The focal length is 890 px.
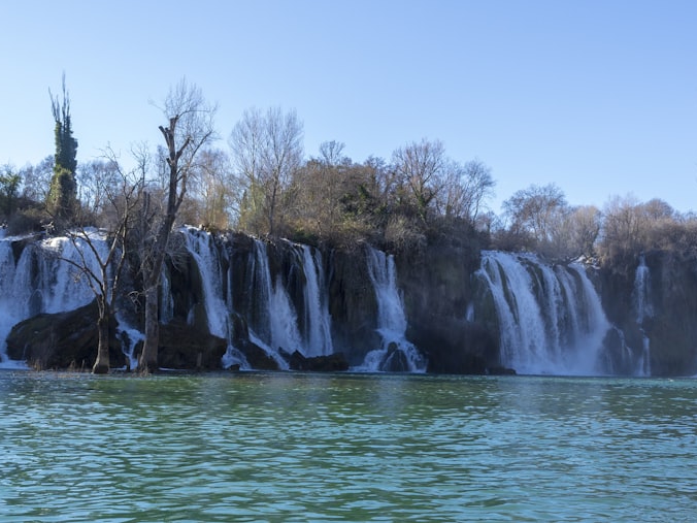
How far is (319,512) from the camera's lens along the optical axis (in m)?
8.75

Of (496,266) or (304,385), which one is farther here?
(496,266)

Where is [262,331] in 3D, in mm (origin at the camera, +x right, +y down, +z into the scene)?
(-4382, 3571, 45616)

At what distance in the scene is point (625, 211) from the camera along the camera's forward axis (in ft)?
226

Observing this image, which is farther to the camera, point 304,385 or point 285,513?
point 304,385

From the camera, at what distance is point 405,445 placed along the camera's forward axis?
13.9 m

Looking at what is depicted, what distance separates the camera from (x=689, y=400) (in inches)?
1038

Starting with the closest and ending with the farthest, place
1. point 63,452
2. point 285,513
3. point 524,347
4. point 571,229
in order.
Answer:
1. point 285,513
2. point 63,452
3. point 524,347
4. point 571,229

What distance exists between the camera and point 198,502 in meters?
9.03

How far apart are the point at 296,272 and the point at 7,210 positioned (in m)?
20.0

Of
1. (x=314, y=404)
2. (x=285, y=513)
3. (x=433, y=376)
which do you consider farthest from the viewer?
(x=433, y=376)

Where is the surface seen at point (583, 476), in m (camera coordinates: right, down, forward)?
(2.94, 2.68, 11.16)

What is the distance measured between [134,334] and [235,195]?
74.0ft

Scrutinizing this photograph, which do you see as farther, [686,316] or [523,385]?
[686,316]

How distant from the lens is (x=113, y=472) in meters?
10.8

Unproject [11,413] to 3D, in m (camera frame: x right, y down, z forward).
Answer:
(-6.50, 2.93, 17.36)

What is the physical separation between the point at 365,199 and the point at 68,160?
77.6ft

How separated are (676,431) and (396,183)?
50.9m

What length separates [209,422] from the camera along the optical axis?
653 inches

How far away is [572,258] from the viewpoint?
222 feet

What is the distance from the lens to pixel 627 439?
1517 cm

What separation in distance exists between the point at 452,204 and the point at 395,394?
4307 centimetres

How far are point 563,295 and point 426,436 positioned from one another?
142ft
